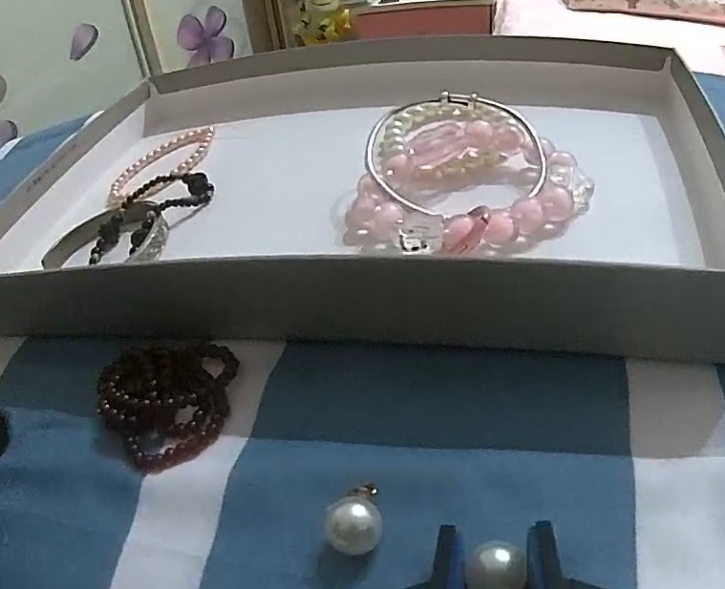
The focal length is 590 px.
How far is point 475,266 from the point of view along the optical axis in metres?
0.142

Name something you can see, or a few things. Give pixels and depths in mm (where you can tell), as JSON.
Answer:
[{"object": "loose pearl", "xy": [353, 526], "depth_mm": 121}, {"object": "red bracelet", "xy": [169, 400]}]

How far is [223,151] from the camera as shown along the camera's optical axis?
310 millimetres

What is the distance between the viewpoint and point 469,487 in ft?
0.434

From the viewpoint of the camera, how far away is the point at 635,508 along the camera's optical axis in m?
0.118

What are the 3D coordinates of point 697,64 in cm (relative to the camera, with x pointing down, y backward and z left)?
(-56.8, -112.0, -72.1)

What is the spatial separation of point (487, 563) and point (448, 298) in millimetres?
69

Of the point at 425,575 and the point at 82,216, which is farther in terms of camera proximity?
the point at 82,216

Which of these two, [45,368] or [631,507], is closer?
[631,507]

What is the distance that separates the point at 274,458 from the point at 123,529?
0.048 m

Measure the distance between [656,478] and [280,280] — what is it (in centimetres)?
11.1

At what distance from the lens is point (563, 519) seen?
12.0cm

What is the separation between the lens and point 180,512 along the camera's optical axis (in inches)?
5.66

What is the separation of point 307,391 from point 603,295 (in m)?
0.085

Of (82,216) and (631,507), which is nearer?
(631,507)

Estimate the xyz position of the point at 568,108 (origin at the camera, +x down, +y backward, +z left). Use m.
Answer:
(-0.100, -0.283, -0.101)

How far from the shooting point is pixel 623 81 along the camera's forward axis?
27.7cm

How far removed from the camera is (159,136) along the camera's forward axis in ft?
1.174
